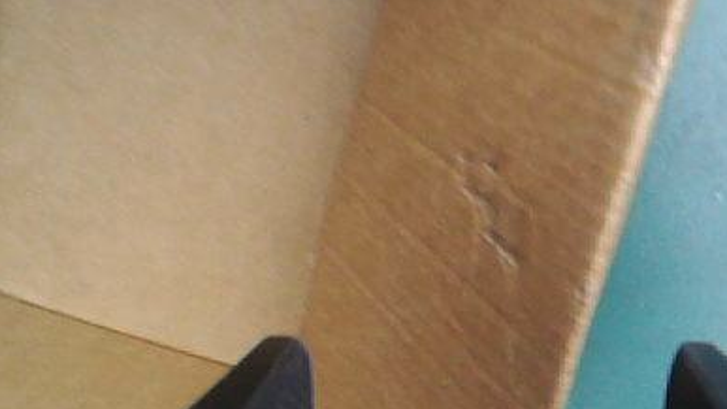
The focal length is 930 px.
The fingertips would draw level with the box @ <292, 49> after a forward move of 19.0 cm.
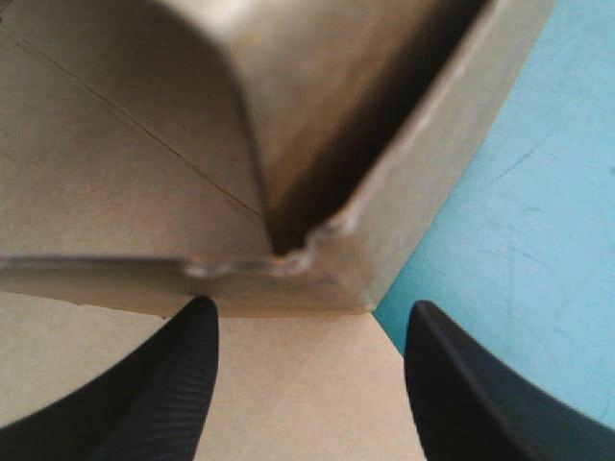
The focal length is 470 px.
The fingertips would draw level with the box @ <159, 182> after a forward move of 14.2 cm.
